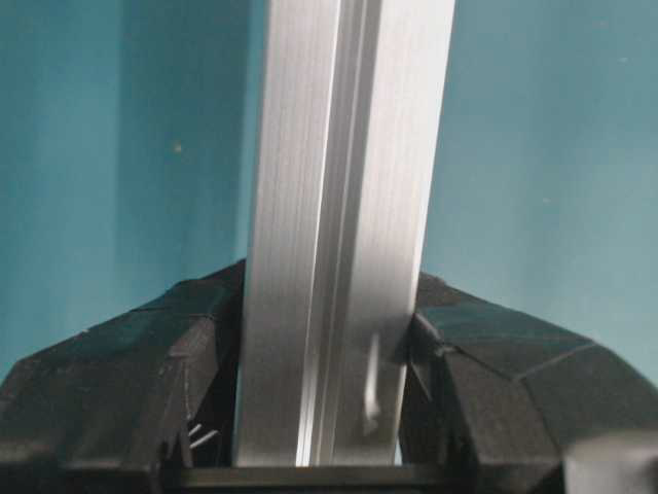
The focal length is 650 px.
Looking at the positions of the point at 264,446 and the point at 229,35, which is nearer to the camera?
the point at 264,446

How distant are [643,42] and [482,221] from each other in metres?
0.101

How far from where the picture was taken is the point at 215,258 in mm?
293

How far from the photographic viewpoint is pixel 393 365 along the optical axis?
11.5 centimetres

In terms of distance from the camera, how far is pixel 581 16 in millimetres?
275

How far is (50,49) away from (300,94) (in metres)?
0.206

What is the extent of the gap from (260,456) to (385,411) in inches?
0.94

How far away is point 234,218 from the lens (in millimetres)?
290

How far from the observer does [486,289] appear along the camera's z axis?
30.0 centimetres

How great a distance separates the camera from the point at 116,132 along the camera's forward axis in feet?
0.924

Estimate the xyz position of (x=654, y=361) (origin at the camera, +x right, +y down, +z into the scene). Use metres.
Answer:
(0.159, 0.056, 0.307)

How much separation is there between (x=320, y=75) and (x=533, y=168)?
20.3 centimetres

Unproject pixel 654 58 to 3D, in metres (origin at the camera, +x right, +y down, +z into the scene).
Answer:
(0.145, -0.079, 0.278)

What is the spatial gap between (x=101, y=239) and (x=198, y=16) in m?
0.105

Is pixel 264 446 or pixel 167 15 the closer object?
pixel 264 446

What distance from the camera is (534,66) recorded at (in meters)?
0.280

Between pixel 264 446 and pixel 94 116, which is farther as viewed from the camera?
pixel 94 116

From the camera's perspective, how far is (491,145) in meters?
0.286

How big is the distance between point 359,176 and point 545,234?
0.682 ft

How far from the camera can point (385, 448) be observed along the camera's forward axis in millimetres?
117

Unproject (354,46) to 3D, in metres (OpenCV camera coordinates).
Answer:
(0.006, -0.032, 0.108)
